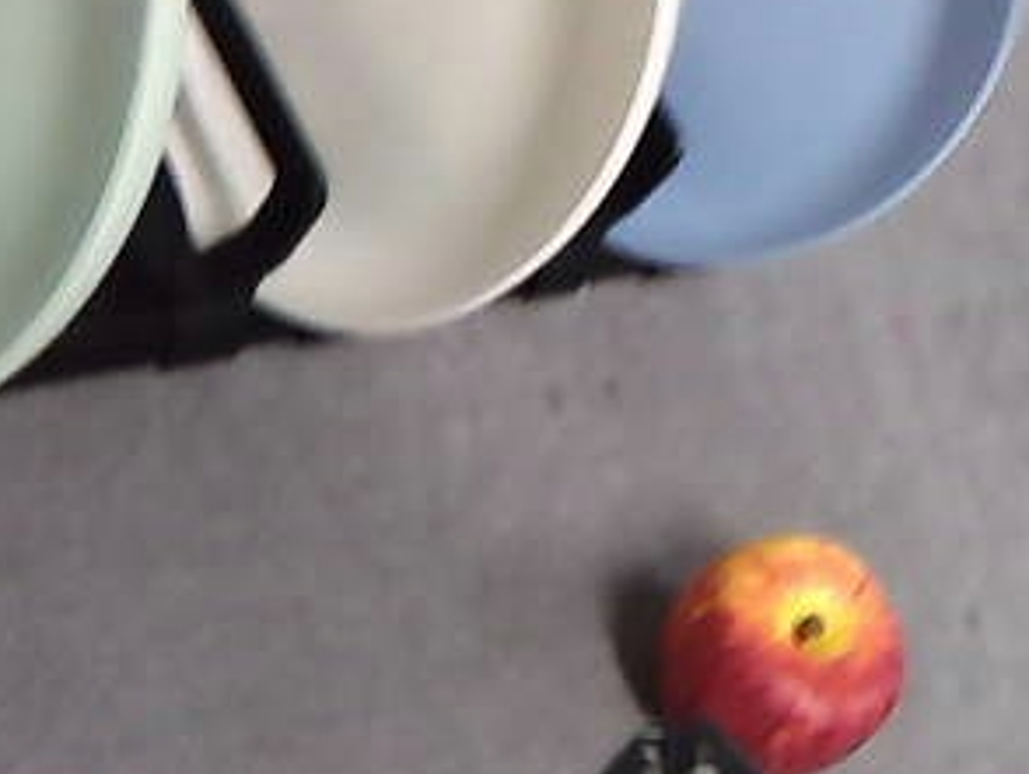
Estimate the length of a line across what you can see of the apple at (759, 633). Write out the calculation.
Physical size ~ 7.0 cm
Opposite edges: (685, 591), (891, 709)
Size in pixels = sqrt((891 - 685)**2 + (709 - 591)**2) = 237 px
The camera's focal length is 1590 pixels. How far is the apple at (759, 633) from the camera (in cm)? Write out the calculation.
Distance = focal length * physical size / size in pixels = 1590 * 7.0 / 237 = 47.0 cm
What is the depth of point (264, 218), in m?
0.420
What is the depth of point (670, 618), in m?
0.481
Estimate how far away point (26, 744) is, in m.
0.391
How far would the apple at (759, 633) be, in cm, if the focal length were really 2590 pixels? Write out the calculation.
Distance = focal length * physical size / size in pixels = 2590 * 7.0 / 237 = 76.5 cm
